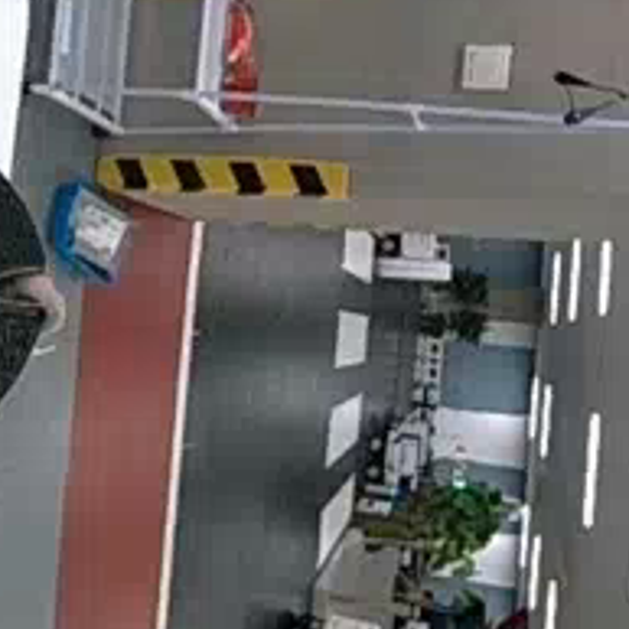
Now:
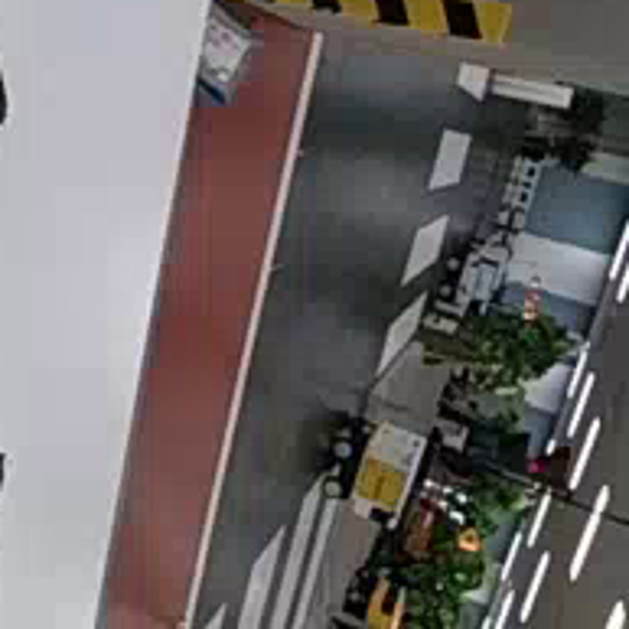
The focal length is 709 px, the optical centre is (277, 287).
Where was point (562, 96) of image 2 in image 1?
[443, 271]
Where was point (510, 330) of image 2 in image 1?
[445, 502]
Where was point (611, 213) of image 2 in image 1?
[517, 377]
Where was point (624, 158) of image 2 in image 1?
[515, 324]
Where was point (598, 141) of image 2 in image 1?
[487, 311]
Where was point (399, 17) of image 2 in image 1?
[256, 186]
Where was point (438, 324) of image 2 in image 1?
[371, 507]
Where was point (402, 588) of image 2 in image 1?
out of view
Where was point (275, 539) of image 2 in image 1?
out of view
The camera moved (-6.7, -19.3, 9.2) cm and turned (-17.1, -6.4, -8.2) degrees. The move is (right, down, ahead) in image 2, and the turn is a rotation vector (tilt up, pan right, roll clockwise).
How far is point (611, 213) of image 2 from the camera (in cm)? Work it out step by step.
In image 1: (517, 377)
Lens distortion: small
With the camera's turn undone = (517, 377) rotated by (17.1, 6.4, 8.2) degrees = (608, 205)
Shift in y = 205 - 213 = -8 px, too small to triangulate
Depth: about 1358.8 cm
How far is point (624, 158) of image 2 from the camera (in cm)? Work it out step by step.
In image 1: (515, 324)
Lens distortion: small
With the camera's turn undone = (515, 324) rotated by (17.1, 6.4, 8.2) degrees = (621, 149)
Shift in y = 149 - 158 = -9 px, too small to triangulate
Depth: about 1332.7 cm
